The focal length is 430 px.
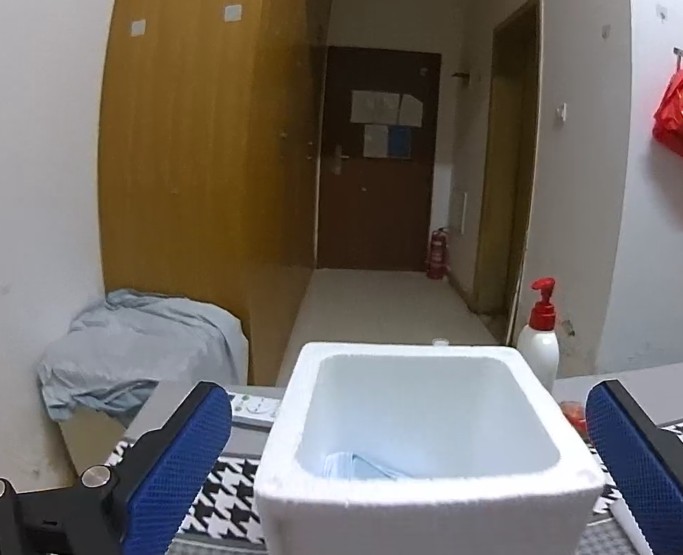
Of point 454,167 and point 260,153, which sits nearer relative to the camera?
point 260,153

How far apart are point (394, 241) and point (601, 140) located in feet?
8.81

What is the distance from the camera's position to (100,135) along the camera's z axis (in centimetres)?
132.2

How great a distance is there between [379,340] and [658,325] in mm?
1595

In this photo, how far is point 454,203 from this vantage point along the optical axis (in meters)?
3.64

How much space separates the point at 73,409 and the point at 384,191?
10.805 feet

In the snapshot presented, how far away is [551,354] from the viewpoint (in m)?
0.39

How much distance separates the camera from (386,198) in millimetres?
3878

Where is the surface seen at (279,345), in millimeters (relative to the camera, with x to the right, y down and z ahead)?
(-315, 340, 2127)

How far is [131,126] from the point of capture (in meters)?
1.31

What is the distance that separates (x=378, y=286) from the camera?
357.2 cm

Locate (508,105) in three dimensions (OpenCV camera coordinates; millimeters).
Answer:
(1089, -1150, 2553)

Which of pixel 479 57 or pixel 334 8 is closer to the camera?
pixel 479 57

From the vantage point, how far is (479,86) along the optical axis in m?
2.89

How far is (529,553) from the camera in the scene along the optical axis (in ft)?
0.59

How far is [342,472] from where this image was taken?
1.030 ft

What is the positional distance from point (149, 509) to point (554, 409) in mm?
245

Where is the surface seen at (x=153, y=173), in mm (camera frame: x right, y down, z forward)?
(-658, -346, 1356)

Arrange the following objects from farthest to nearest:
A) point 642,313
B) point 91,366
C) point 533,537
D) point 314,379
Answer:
point 642,313, point 91,366, point 314,379, point 533,537

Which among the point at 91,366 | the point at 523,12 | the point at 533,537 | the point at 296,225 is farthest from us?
the point at 296,225

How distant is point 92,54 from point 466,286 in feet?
9.37

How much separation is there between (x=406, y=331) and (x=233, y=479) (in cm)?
234.6
